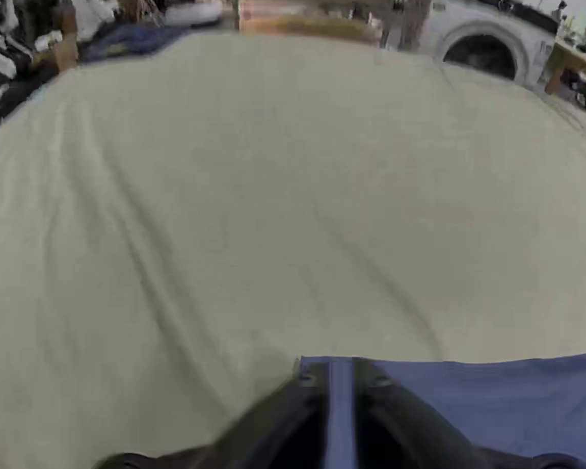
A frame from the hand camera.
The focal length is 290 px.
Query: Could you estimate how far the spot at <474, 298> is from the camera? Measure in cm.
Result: Approximately 20.4 centimetres
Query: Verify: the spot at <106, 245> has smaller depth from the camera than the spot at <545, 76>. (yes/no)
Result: Yes
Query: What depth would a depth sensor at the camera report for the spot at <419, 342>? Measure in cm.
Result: Approximately 18.4 centimetres
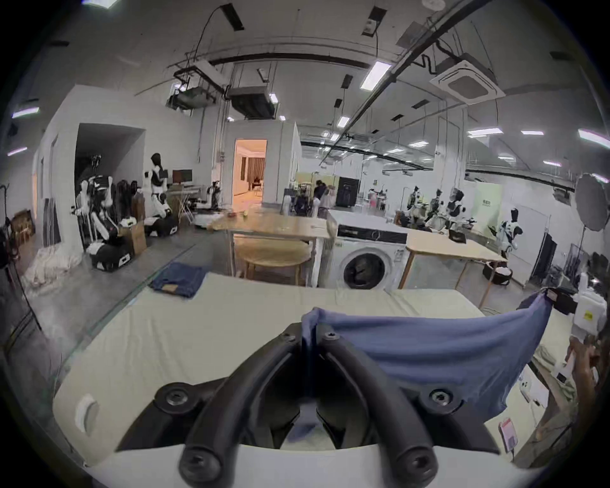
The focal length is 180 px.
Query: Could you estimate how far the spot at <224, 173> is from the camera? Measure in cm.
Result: Approximately 554.9 centimetres
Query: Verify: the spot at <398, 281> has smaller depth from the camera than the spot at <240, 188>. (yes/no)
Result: Yes
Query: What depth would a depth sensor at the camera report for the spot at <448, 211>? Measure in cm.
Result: Approximately 337.2 centimetres
